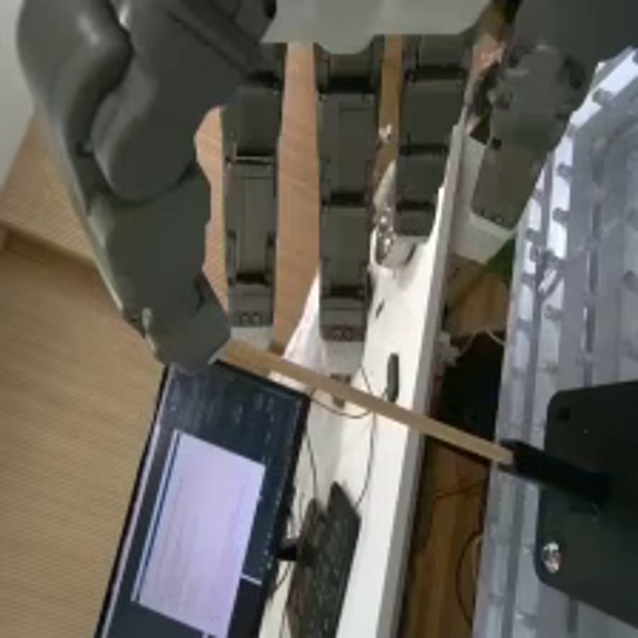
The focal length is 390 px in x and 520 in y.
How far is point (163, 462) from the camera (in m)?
0.841
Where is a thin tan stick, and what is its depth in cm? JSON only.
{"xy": [497, 454], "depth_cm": 16.7}
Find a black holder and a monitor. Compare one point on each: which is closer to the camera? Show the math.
Black holder: pixel (588, 465), depth ≈ 17.2 cm
Monitor: pixel (203, 531), depth ≈ 82.5 cm
Comparison: 17.2 < 82.5
Closer to the camera: black holder
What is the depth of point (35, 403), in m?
2.341
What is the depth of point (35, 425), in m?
2.320
